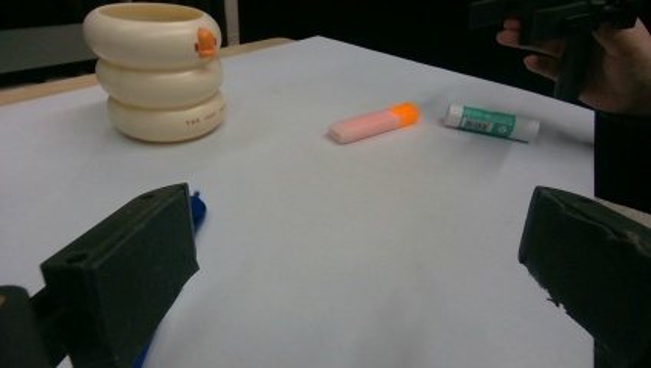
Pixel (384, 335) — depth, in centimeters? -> 16.9 centimeters
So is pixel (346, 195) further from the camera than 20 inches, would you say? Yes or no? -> No
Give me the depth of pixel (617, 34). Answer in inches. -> 11.8 inches
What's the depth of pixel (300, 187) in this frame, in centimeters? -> 26.4 centimeters
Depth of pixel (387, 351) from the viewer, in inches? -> 6.4 inches
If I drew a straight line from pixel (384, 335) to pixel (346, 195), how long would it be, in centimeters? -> 11.5 centimeters
